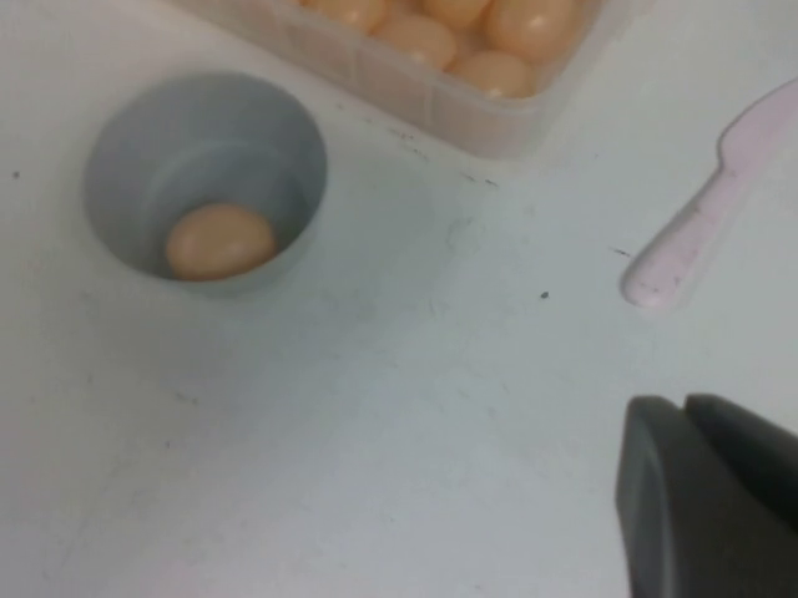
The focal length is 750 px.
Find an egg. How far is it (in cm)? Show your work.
Pixel: (220, 242)
Edge pixels: (166, 257), (269, 225)
Span in the image = √((269 − 166)² + (257 − 225)²) = 108 px
Real span ≈ 5.3 cm
Depth = focal length × real span / span in the image = 750 × 5.3 / 108 = 36.8 cm
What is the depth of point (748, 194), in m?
0.408
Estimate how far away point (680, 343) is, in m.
0.380
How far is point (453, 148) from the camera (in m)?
0.425
